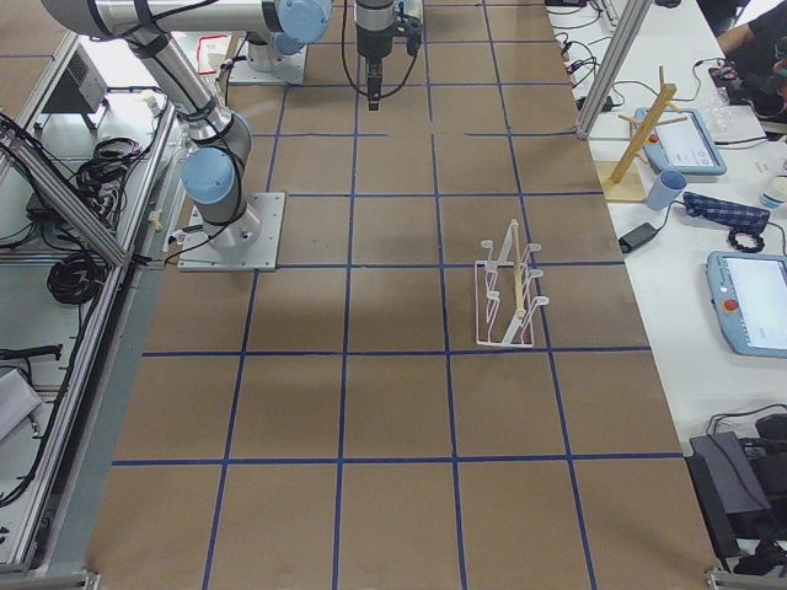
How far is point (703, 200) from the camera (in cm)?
132.2
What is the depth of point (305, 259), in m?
1.189
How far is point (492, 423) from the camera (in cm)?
97.8
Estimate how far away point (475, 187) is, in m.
1.308
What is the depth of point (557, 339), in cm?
107.1
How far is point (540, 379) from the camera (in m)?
1.026
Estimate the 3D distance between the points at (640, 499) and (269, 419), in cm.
77.6
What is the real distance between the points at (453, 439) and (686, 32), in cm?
189.9
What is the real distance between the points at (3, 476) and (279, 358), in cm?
126.4
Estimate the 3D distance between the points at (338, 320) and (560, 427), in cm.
55.3
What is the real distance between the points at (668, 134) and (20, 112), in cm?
207.1
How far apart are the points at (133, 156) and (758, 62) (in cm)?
276.8
